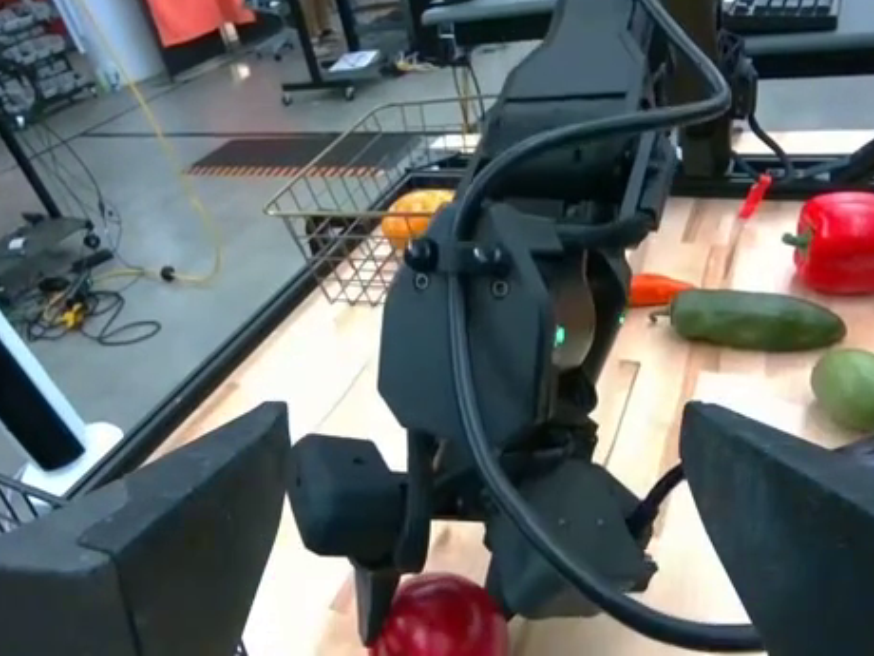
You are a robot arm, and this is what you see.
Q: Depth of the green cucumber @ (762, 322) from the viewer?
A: 46.7 cm
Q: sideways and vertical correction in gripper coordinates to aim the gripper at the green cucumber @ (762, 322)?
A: right by 24.0 cm, then down by 10.6 cm
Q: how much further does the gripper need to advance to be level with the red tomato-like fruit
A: 12.8 cm
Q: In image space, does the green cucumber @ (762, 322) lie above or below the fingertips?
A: above
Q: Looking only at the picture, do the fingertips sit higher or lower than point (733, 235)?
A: lower
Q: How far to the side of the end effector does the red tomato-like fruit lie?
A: left by 0.4 cm
